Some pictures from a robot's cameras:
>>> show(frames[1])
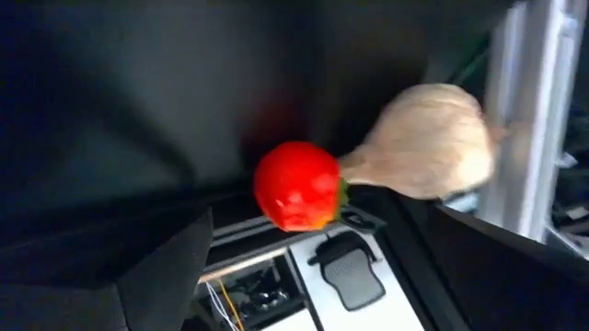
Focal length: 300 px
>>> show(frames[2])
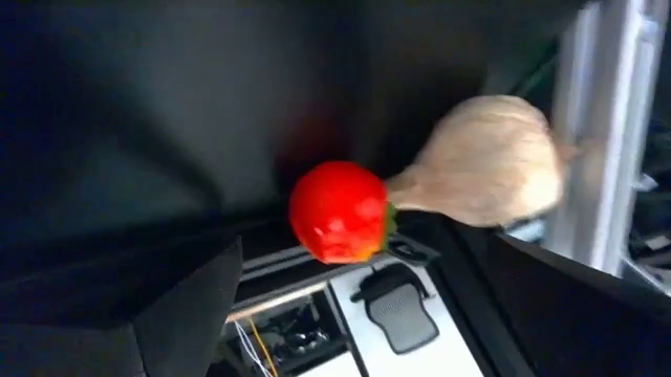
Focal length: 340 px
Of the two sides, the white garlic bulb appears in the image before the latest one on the right.
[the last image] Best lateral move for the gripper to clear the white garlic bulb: left.
